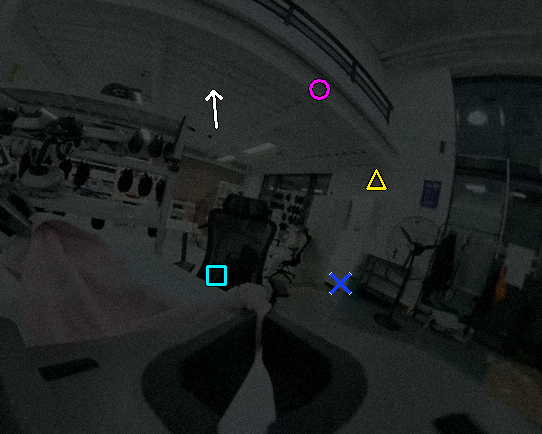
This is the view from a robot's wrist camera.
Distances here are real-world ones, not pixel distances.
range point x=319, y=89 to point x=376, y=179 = 213 cm
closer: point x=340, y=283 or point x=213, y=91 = Point x=213, y=91
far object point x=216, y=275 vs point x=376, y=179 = Point x=376, y=179
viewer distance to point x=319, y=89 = 171 cm
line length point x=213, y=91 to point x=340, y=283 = 363 cm
